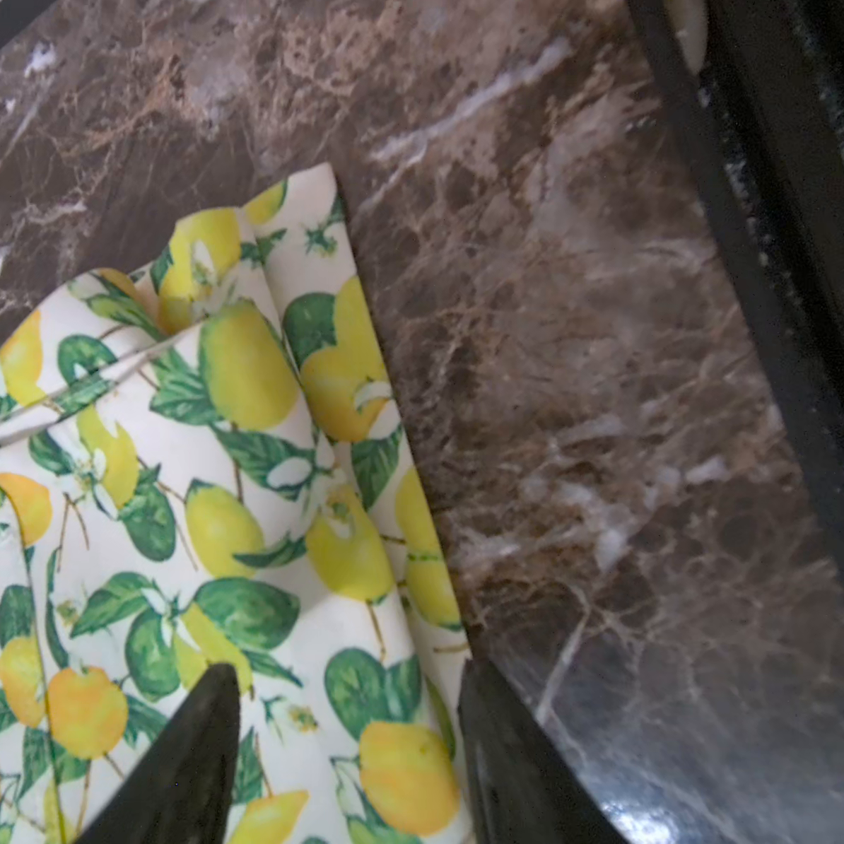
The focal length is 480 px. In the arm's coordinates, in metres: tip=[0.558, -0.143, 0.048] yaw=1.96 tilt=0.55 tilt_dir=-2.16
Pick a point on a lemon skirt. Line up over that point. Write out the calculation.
Lemon skirt: at (112, 546)
Spot straight below the gripper: (365, 655)
Offset right in the picture ≈ -0.070 m
Offset up in the picture ≈ 0.018 m
Picture right, in the arm's axes = (cos(yaw), sin(yaw)) = (cos(1.96), sin(1.96)) = (-0.379, 0.925)
Picture up, in the arm's axes = (-sin(yaw), cos(yaw)) = (-0.925, -0.379)
Move = offset right × picture right + offset up × picture up = -0.070 × (-0.379, 0.925) + 0.018 × (-0.925, -0.379) = (0.010, -0.072) m
Target = tip + move = (0.558, -0.143) + (0.010, -0.072) = (0.568, -0.215) m
Length of the move = √(0.010² + (-0.072)²) = 0.073 m
Lined up before the move (within 0.02 m)? 0.073 ≥ 0.02, so no
